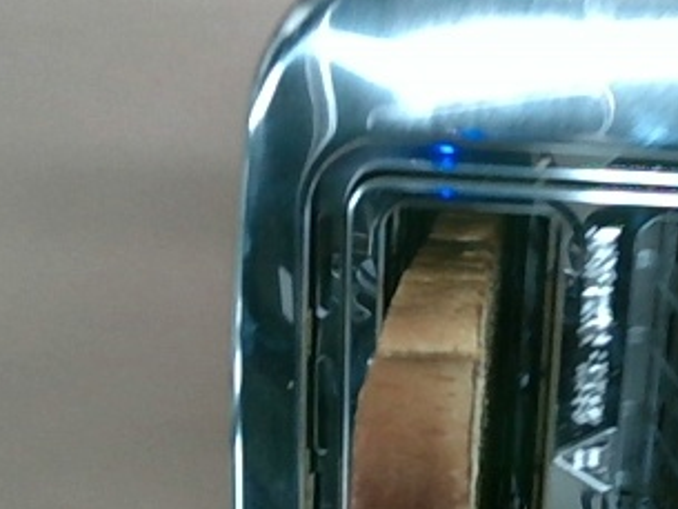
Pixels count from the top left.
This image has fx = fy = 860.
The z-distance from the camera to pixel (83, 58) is 14.5 inches.
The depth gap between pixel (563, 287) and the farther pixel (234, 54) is 7.3 inches.
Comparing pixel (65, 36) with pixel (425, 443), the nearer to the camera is pixel (425, 443).
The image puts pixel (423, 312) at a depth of 6.4 inches.
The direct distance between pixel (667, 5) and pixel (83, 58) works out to 10.6 inches.
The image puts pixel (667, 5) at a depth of 6.2 inches.
